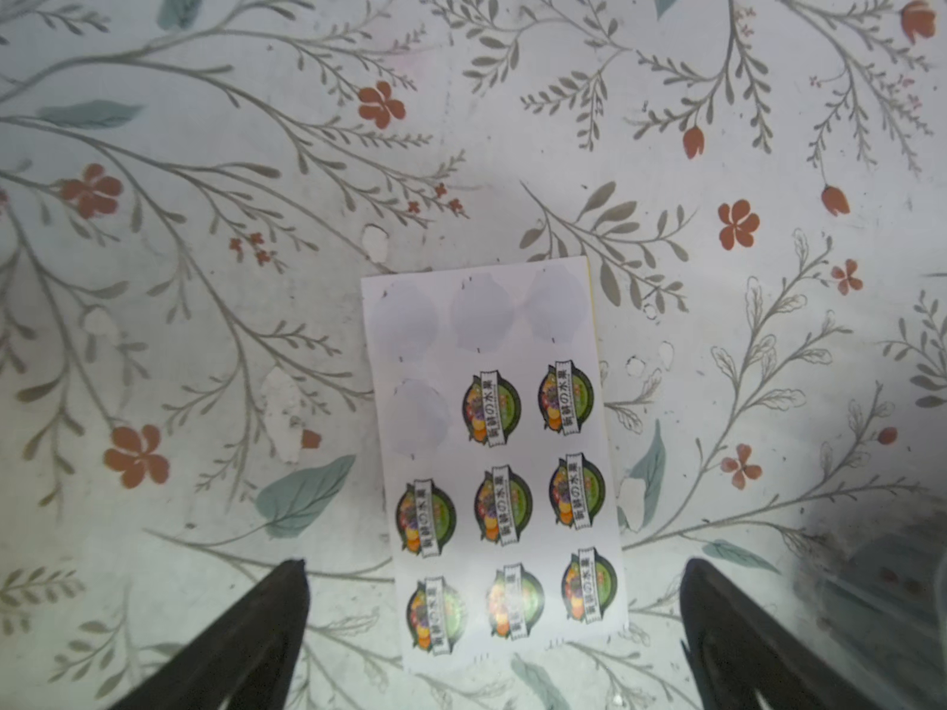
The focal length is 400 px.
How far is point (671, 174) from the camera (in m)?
0.136
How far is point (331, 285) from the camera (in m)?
0.126
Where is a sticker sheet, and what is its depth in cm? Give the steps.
Location: (481, 338)
Endpoints: (384, 477), (609, 451)
Size in the image = √((609 - 384)² + (477 - 451)²) = 226 px
Actual size ≈ 7.3 cm
Distance from the camera = focal length · actual size / size in the image = 400 · 7.3 / 226 = 12.9 cm
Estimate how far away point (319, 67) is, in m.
0.127
